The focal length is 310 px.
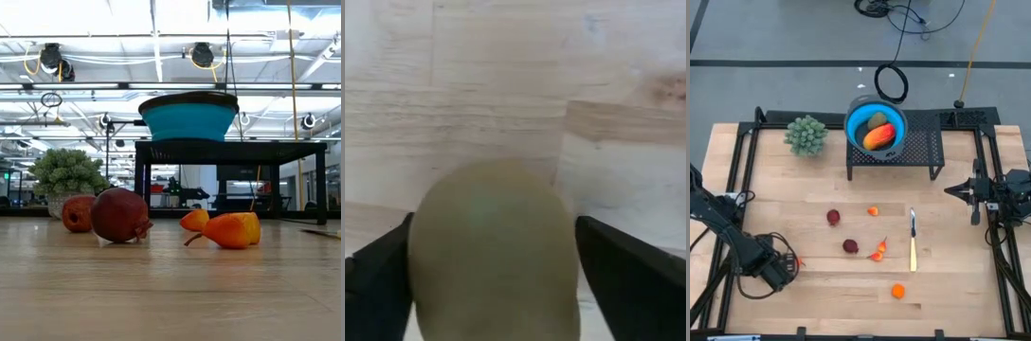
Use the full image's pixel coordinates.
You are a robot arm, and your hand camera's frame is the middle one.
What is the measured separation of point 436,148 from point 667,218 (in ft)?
0.279

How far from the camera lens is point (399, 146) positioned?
0.364 ft

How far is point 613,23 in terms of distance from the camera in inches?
3.65

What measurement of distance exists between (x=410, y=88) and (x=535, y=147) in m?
0.048

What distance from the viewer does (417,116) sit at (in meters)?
0.106

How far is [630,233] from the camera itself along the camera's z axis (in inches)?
4.65

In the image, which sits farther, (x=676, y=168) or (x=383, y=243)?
(x=676, y=168)

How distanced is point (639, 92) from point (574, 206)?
0.044 metres

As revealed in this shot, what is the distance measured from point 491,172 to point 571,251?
34mm

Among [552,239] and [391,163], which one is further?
[391,163]

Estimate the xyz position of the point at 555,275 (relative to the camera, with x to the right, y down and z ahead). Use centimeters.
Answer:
(1.1, 3.0, 9.0)

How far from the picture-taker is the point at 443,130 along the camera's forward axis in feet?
0.353

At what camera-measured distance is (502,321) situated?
8.7 centimetres

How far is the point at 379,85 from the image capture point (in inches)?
4.04

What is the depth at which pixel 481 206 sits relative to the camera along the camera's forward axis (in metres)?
0.085

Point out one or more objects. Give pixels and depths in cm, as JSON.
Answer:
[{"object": "smooth brownish-green oval fruit", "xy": [494, 251], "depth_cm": 8.6}]

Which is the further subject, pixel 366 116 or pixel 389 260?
pixel 366 116

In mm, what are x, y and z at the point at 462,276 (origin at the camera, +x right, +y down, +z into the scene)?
(-15, 30, 86)
